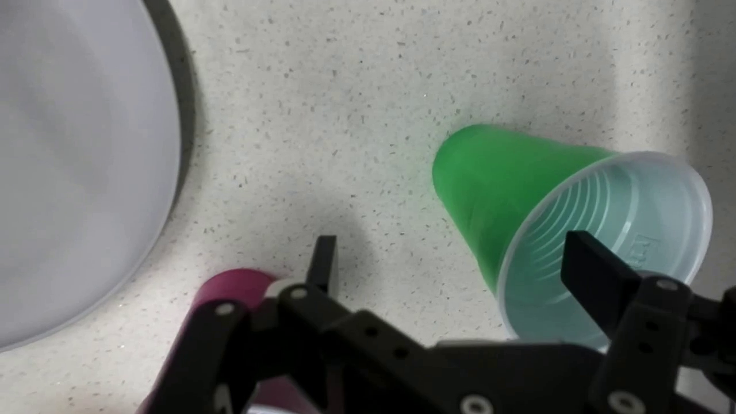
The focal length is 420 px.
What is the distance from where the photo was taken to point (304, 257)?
265 millimetres

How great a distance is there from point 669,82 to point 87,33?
0.33 meters

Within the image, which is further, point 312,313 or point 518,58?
point 518,58

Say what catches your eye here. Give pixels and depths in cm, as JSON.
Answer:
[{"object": "upright green cup", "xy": [489, 184], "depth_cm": 18.2}, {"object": "purple cup", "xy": [239, 285], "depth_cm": 24.2}]

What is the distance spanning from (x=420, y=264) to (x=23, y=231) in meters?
0.23

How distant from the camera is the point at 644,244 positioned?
17.2cm

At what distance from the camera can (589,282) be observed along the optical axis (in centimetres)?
14.0

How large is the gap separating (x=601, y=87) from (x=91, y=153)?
294 millimetres

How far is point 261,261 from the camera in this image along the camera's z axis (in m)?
0.26

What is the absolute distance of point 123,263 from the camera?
0.23m

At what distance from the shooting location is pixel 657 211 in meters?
0.16

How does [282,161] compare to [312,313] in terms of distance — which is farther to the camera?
[282,161]

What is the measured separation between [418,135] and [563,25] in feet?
0.34

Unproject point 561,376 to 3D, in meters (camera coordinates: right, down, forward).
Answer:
(0.038, 0.035, 0.083)

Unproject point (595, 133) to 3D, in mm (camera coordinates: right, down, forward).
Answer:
(148, -46, 278)

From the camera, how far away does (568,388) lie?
0.263ft

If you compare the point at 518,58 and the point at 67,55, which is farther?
the point at 518,58

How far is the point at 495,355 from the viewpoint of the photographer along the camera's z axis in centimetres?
9.0
